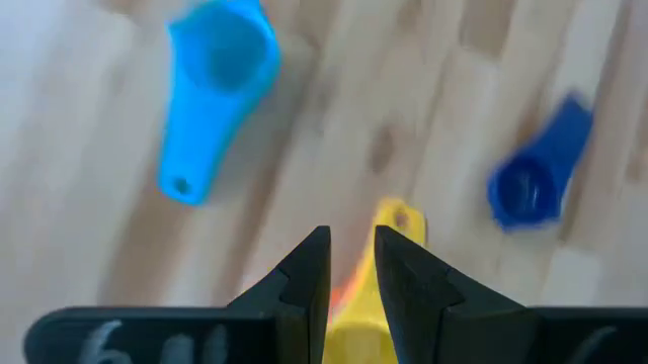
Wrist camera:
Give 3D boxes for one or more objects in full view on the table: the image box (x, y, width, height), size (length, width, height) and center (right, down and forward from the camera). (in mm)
1. dark blue measuring spoon: [488, 94, 105, 137], [121, 53, 22], [167, -11, 246] mm

